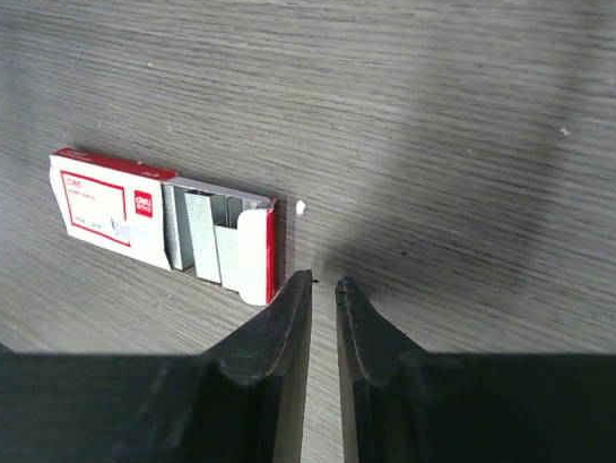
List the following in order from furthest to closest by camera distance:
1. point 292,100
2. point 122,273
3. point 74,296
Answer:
point 74,296 → point 122,273 → point 292,100

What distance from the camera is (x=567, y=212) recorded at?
107 millimetres

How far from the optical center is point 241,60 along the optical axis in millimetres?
143

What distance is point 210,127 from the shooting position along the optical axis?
0.522ft

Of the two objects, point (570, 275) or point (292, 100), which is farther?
point (292, 100)

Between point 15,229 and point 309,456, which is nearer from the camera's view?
point 309,456

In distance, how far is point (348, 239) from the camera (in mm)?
144

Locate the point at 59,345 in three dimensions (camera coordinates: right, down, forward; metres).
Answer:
(-0.160, 0.074, 0.291)

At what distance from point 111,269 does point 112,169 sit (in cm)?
6.9

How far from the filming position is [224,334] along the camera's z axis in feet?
0.645

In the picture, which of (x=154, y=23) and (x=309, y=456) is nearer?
(x=154, y=23)

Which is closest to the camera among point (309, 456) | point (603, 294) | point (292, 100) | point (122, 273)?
point (603, 294)

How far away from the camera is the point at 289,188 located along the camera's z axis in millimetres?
150

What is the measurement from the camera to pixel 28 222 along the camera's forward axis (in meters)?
0.254

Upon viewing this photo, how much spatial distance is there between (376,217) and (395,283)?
22 mm

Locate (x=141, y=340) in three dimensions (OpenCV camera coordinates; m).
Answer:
(-0.086, 0.057, 0.235)

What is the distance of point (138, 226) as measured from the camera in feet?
0.593

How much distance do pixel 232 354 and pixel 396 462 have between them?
4.0 centimetres

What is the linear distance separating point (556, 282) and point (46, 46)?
21.4cm

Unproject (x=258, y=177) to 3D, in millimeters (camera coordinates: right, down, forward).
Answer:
(-17, -19, 156)

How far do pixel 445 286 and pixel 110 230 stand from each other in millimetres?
141

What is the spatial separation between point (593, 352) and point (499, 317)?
26 mm

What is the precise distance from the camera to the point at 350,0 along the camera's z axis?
0.118 metres
